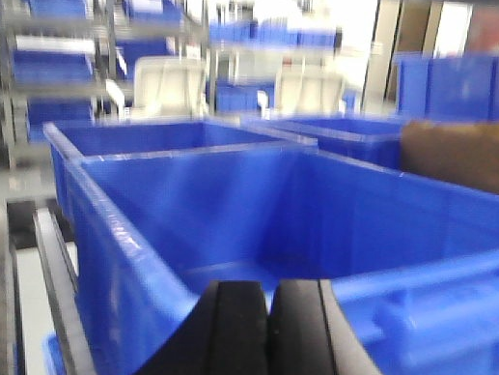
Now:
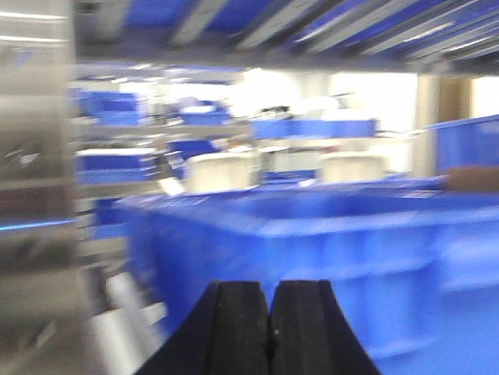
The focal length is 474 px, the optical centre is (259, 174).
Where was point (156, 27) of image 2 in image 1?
out of view
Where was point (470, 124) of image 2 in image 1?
[437, 63]
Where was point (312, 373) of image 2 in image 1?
on the gripper
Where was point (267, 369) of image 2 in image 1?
on the gripper
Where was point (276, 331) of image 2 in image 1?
on the gripper
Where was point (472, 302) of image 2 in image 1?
[425, 367]
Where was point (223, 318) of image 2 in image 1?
on the gripper
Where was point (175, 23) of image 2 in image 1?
out of view
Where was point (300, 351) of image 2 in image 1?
on the gripper
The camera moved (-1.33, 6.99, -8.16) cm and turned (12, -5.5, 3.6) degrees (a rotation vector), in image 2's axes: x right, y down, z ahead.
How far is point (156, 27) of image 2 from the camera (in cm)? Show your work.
In image 1: out of view, so can't triangulate
Depth by eye: about 95.2 cm
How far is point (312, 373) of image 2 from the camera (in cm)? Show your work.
In image 1: it moves with the camera, so can't triangulate
Depth by eye: about 8.0 cm
